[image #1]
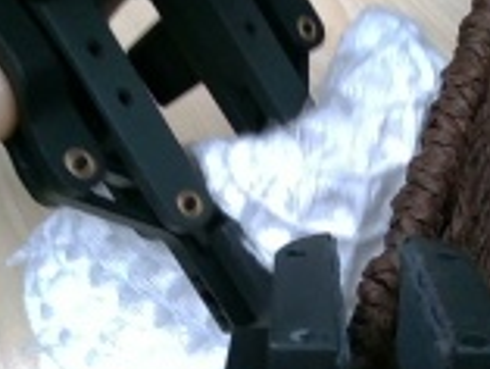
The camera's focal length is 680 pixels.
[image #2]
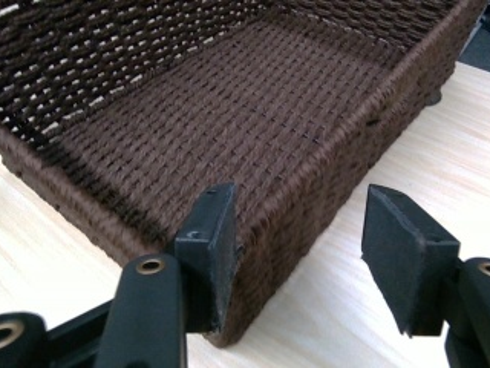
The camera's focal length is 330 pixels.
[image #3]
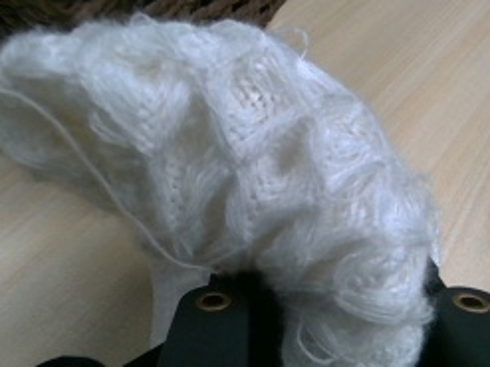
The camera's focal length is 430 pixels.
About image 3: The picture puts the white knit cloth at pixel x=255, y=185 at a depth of 3 inches.
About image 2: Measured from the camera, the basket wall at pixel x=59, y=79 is 12 inches away.
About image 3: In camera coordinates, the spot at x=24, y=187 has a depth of 6 inches.
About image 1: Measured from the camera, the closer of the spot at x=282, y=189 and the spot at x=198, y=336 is the spot at x=282, y=189.
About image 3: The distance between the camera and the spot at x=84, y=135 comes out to 3 inches.
